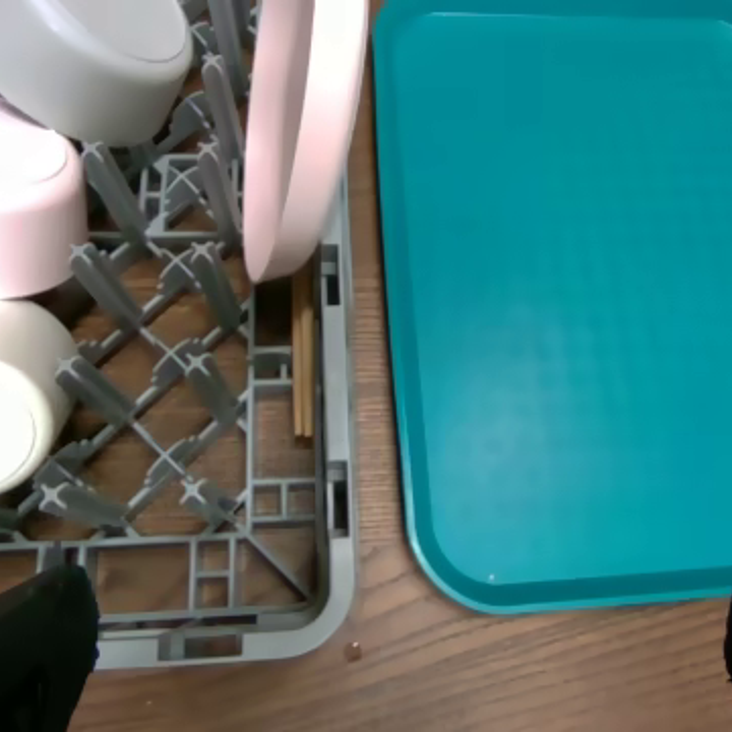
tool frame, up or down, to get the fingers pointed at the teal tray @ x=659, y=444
down
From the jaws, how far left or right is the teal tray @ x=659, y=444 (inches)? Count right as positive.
5.5
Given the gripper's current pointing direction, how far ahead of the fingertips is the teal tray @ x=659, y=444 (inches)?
9.9
